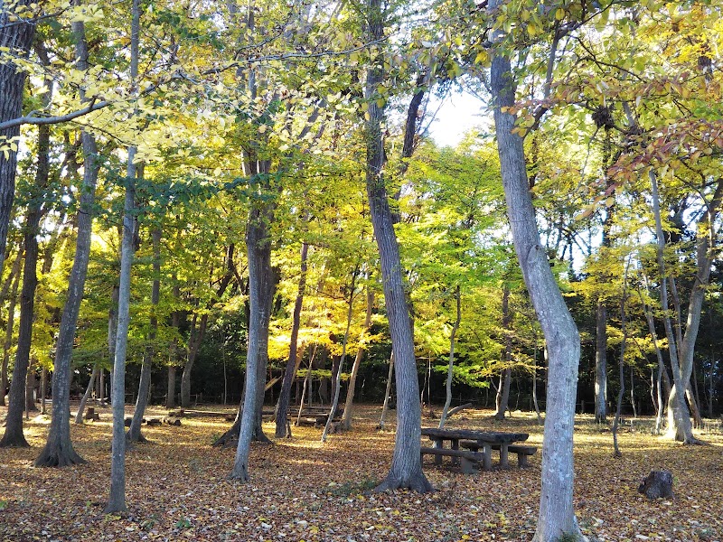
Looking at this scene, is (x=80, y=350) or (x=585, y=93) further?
(x=80, y=350)

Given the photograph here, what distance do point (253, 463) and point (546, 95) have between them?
8.28 m

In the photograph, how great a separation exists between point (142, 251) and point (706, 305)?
24.9m

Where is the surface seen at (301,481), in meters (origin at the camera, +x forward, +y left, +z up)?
(8.80, 0.95, -3.32)

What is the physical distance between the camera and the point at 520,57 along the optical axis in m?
4.65

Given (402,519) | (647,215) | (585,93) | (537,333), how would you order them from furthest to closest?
(537,333)
(647,215)
(402,519)
(585,93)

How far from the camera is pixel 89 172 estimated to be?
30.9 feet

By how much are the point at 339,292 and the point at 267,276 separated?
420 cm

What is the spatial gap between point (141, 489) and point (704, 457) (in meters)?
10.6

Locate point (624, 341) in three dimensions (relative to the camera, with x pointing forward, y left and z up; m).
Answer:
(12.31, -5.80, -1.55)

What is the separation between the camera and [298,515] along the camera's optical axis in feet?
21.6

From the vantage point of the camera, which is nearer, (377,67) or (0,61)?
(0,61)

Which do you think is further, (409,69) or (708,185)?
(708,185)

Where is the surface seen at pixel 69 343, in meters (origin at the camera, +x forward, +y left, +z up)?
(9.64, 5.06, -1.26)

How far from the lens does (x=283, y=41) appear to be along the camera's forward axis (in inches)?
289

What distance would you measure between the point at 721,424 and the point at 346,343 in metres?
13.7

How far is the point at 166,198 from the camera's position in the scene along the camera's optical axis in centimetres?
498

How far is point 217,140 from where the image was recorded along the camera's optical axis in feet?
25.6

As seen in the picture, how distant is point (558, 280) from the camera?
15.0 metres

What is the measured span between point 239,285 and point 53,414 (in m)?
11.2

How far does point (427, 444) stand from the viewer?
14156 mm

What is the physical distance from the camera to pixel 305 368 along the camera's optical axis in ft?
81.5

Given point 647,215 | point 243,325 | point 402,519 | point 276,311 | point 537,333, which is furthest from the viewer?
point 243,325
